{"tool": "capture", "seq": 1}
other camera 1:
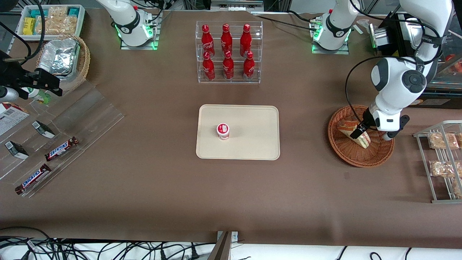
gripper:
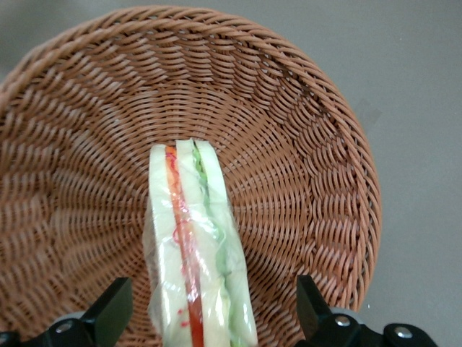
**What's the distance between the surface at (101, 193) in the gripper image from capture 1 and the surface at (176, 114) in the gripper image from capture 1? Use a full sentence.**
From the surface at (101, 193) in the gripper image from capture 1 to the surface at (176, 114) in the gripper image from capture 1 it is 8.9 cm.

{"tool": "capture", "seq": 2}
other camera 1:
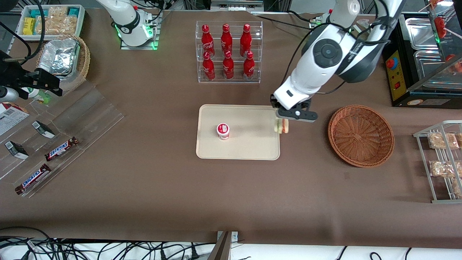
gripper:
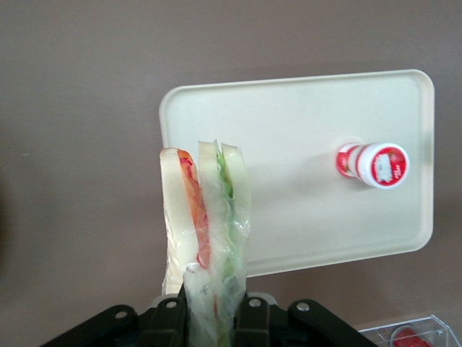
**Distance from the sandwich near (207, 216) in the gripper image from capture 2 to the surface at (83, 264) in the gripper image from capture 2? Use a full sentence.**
The direct distance between the surface at (83, 264) in the gripper image from capture 2 and the sandwich near (207, 216) in the gripper image from capture 2 works out to 31.3 cm.

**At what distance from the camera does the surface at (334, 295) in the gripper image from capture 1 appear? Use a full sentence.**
The estimated depth of the surface at (334, 295) in the gripper image from capture 1 from the camera is 20.7 cm.

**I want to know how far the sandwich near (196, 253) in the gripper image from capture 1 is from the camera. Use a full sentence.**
The sandwich near (196, 253) in the gripper image from capture 1 lies at roughly 15.3 cm from the camera.

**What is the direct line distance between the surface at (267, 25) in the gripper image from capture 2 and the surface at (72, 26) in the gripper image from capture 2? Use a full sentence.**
The direct distance between the surface at (267, 25) in the gripper image from capture 2 and the surface at (72, 26) in the gripper image from capture 2 works out to 23.8 cm.

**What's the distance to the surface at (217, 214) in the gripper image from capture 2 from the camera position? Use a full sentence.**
The distance between the lens and the surface at (217, 214) in the gripper image from capture 2 is 14.0 cm.

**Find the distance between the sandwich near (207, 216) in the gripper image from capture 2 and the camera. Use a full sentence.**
The distance from the camera to the sandwich near (207, 216) in the gripper image from capture 2 is 14.0 cm.

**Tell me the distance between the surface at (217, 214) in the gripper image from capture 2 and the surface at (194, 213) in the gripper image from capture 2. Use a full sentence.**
The Euclidean distance from the surface at (217, 214) in the gripper image from capture 2 to the surface at (194, 213) in the gripper image from capture 2 measures 1.3 cm.

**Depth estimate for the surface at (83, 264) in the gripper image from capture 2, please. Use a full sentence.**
The distance from the camera to the surface at (83, 264) in the gripper image from capture 2 is 37.2 cm.

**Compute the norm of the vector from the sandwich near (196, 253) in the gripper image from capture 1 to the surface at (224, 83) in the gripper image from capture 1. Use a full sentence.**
The real-world distance between the sandwich near (196, 253) in the gripper image from capture 1 and the surface at (224, 83) in the gripper image from capture 1 is approximately 14.4 cm.

